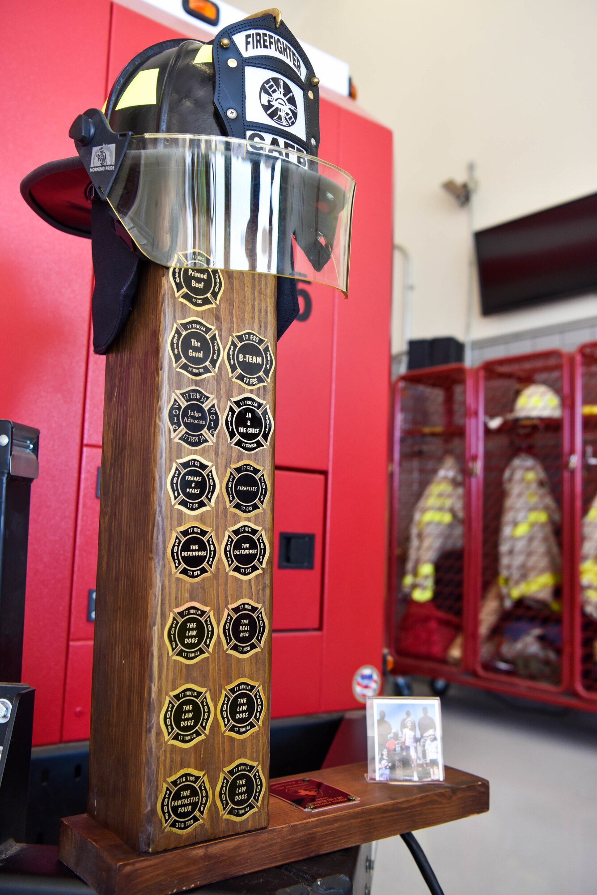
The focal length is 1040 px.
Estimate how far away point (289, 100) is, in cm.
122.3
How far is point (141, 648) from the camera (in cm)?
114.2
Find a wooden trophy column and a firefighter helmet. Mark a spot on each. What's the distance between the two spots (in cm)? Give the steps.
Wooden trophy column: pixel (186, 564), depth ≈ 114.7 cm
Firefighter helmet: pixel (204, 172), depth ≈ 113.1 cm
Difference across the image ≈ 43.0 cm
Depth difference = 114.7 - 113.1 = 1.6 cm
Straight-line distance = sqrt(difference across the image^2 + depth difference^2) = sqrt(43.0^2 + 1.6^2) = 43.0 cm
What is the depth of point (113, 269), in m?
1.222
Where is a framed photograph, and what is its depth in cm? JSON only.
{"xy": [405, 739], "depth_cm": 133.7}
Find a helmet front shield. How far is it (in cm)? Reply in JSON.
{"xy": [235, 206], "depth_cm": 114.1}
